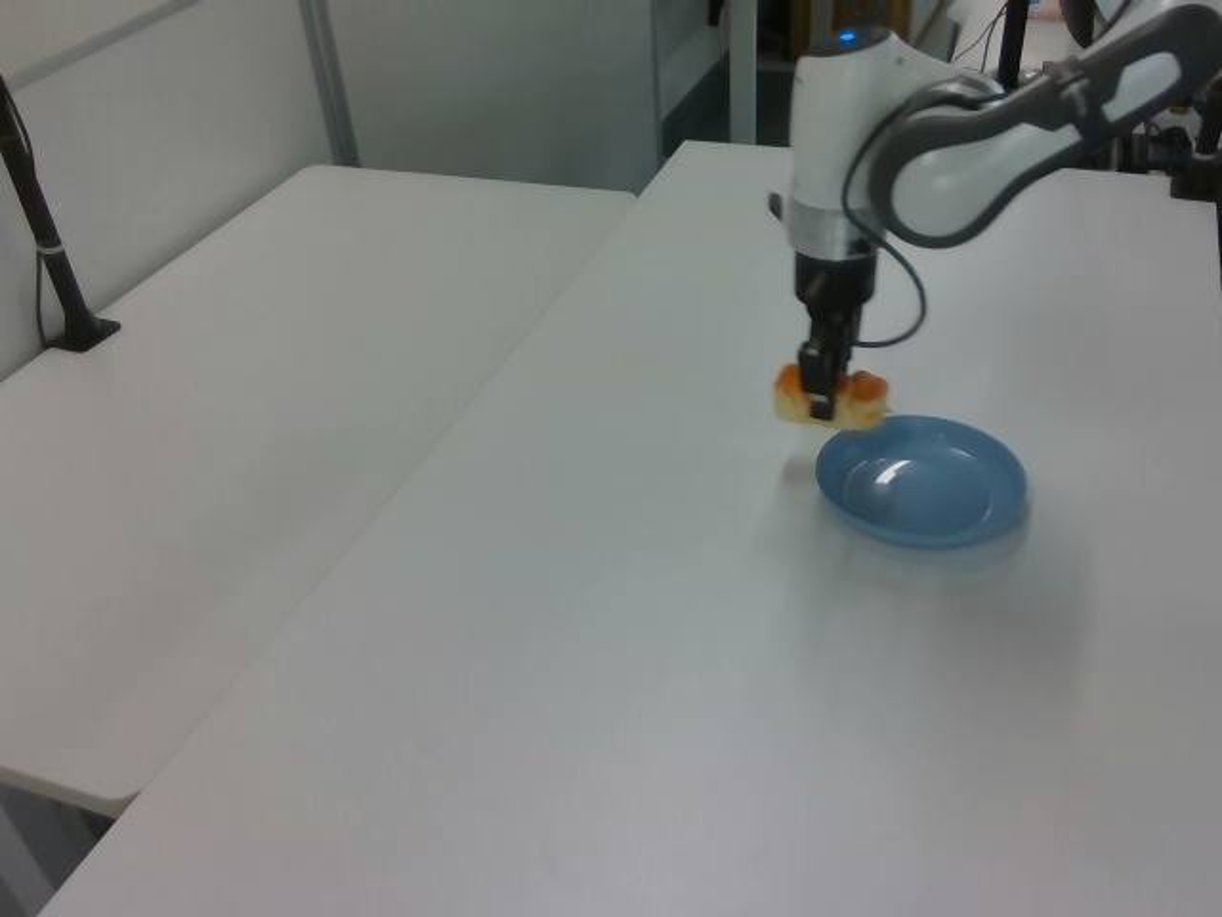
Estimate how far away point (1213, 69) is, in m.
0.795
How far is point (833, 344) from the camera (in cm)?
107.6
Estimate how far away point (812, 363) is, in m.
1.055
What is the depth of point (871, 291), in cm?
105.2
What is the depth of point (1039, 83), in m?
0.828
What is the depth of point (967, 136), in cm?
84.3
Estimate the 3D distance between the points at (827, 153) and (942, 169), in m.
0.129
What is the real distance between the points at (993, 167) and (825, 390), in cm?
28.8
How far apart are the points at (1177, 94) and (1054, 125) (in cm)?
8.1
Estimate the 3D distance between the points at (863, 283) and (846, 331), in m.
0.053
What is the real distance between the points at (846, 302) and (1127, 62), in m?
0.313
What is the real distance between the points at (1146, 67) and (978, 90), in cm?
14.5
